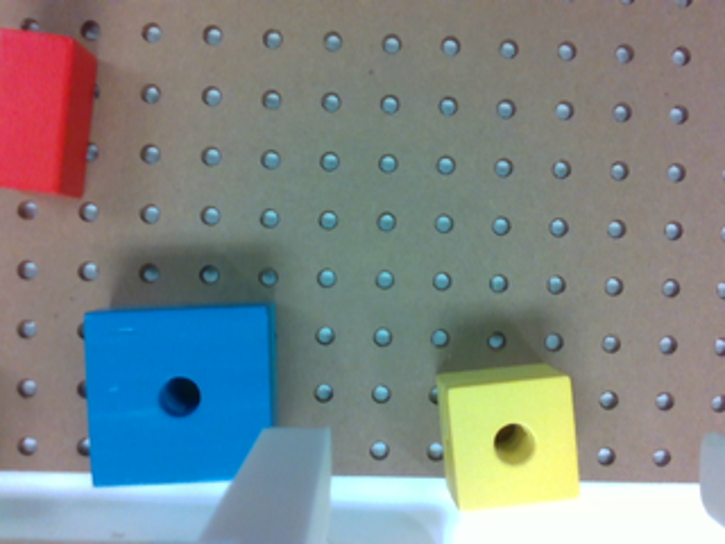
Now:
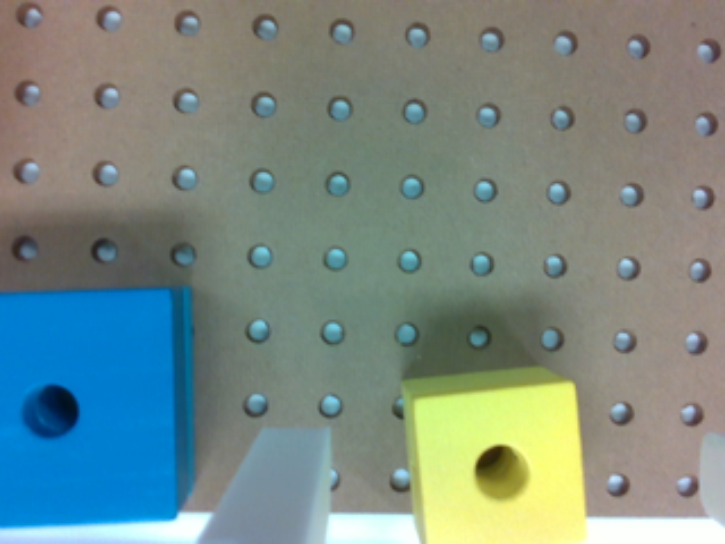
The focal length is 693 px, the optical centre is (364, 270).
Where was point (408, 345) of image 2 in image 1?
[441, 347]
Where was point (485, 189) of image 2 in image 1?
[501, 224]
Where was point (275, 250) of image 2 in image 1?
[338, 273]
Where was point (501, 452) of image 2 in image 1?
[514, 429]
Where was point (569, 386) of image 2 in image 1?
[566, 379]
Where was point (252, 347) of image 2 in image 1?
[321, 349]
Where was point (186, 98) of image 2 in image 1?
[270, 157]
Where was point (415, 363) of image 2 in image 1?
[447, 361]
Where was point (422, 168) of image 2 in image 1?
[452, 209]
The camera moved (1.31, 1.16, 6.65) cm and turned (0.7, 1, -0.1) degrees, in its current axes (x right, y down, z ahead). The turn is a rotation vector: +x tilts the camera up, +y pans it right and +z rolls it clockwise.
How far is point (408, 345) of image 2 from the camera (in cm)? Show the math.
Match in image 1: (441, 347)
Lens distortion: small
With the camera's turn undone = (441, 347) rotated by (-0.7, -1, 0.1) degrees = (429, 356)
Parallax in x = 429 - 408 = 21 px
Pixels from centre = 429 - 364 = 65 px
Depth = (focal length × move right - pixels from centre × move ahead) / parallax = (693 × 1.31 - 65 × 6.65) / 21 = (907.83 - 432.25) / 21 = 475.58 / 21 = 22.6 cm
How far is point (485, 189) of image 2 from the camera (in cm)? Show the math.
Match in image 1: (501, 224)
Lens distortion: small
With the camera's turn undone = (501, 224) rotated by (-0.7, -1, 0.1) degrees = (488, 233)
Parallax in y = 233 - 189 = 44 px
Pixels from centre = 233 - 270 = -37 px
Depth = (focal length × move down - pixels from centre × move ahead) / parallax = (693 × 1.16 - (-37) × 6.65) / 44 = (803.88 - (-246.05)) / 44 = 1049.93 / 44 = 23.9 cm
